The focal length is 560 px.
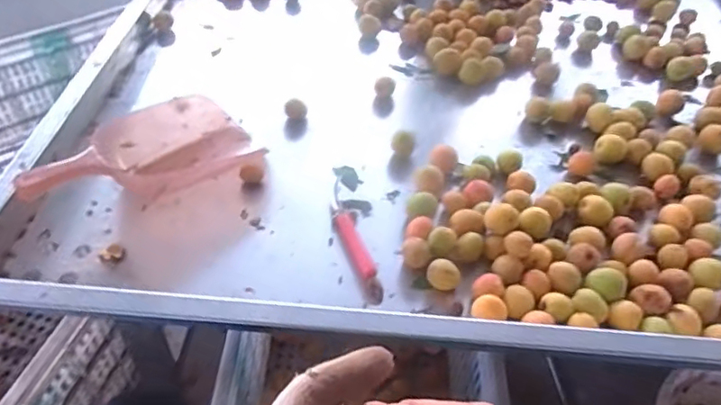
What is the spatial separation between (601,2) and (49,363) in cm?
123.2

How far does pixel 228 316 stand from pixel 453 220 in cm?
29.0

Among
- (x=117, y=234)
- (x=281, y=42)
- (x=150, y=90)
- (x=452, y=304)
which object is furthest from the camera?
(x=281, y=42)

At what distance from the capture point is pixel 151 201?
28.07 inches

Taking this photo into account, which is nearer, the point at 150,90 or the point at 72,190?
the point at 72,190

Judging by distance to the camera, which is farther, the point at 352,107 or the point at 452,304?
the point at 352,107

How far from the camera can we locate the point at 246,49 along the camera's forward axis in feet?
3.27

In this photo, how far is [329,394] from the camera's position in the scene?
0.900 feet

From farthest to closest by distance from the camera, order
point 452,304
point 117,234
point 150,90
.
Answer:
1. point 150,90
2. point 117,234
3. point 452,304

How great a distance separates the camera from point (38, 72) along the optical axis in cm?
125.7

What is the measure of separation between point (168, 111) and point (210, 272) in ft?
0.98

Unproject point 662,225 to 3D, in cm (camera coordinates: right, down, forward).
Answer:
(38.2, 2.9, 70.4)

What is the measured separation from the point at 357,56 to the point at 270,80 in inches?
7.12

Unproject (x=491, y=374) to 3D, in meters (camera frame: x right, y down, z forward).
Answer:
(0.170, 0.224, 0.723)

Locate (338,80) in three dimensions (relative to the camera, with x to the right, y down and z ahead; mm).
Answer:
(-38, -210, 958)

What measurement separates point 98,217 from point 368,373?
1.703 ft

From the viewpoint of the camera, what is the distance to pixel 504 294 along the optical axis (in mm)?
607

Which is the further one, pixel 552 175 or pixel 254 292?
pixel 552 175

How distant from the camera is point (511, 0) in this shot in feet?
3.81

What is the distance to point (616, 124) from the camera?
836 millimetres

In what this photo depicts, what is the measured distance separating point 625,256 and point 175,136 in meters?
0.62

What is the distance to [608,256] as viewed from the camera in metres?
0.69

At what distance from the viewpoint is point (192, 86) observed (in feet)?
2.96
